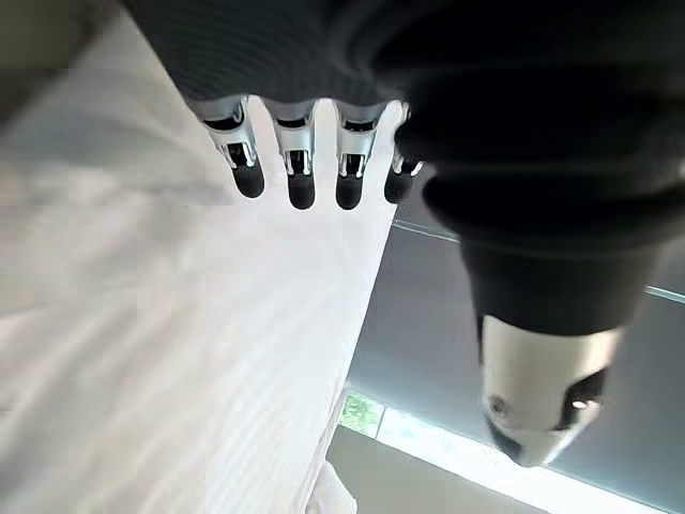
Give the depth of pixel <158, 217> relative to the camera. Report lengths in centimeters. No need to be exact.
15 centimeters
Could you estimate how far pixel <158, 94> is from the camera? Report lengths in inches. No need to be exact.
5 inches
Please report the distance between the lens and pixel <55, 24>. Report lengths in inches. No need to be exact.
4 inches
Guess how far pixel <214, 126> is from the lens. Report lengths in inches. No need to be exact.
4 inches
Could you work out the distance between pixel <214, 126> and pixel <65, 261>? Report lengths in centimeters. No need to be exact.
8 centimeters
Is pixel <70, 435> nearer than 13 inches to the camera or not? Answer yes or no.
yes
